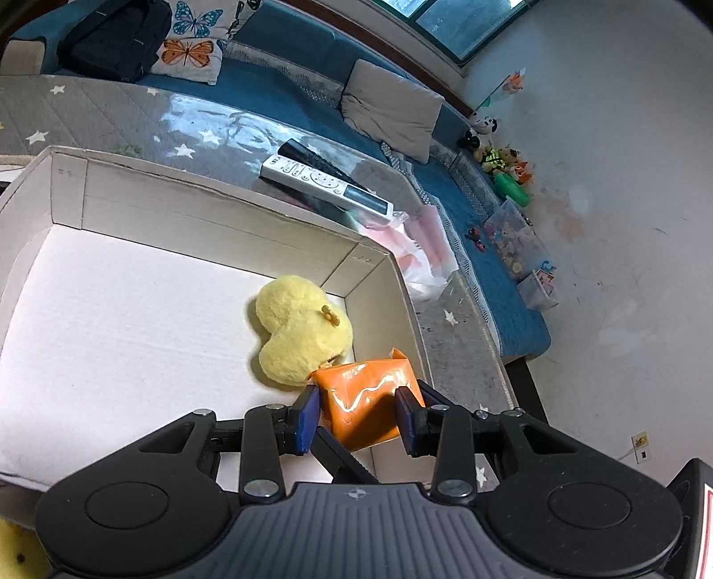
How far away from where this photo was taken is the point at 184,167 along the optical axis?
270 millimetres

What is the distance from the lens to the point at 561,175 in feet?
5.266

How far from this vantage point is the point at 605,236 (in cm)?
141.0

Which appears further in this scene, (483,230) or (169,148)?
(483,230)

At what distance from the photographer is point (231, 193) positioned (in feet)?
0.638

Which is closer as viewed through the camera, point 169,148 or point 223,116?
point 169,148

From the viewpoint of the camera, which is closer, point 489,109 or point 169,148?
point 169,148

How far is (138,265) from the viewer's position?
196 millimetres

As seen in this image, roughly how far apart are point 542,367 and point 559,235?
772 millimetres

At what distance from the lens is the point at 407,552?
4.6 centimetres

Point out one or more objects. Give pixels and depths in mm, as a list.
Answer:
- yellow plush toy [299, 332]: 200 mm
- orange packet [368, 401]: 148 mm
- white remote [325, 183]: 341 mm
- cardboard box [201, 214]: 199 mm
- black remote [312, 158]: 386 mm
- pink-and-white tissue pack [419, 254]: 326 mm

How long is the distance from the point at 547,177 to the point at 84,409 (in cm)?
222.5

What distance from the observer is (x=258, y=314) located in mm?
224

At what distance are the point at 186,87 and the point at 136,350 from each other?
1.185 metres

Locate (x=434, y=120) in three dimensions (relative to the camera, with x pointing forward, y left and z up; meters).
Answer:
(1.644, -0.444, 1.123)

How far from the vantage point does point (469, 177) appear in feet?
6.190

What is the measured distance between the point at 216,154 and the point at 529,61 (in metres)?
2.623

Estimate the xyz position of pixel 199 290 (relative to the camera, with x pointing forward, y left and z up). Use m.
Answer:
(0.219, 0.114, 0.018)
